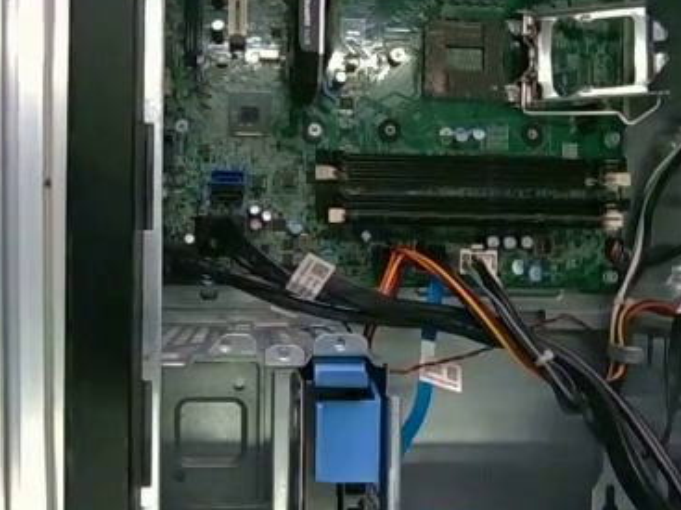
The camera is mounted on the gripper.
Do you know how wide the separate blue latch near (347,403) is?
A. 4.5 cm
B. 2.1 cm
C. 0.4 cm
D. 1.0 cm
B
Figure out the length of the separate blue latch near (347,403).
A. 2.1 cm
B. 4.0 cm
B
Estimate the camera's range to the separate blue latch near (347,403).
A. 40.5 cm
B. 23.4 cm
B
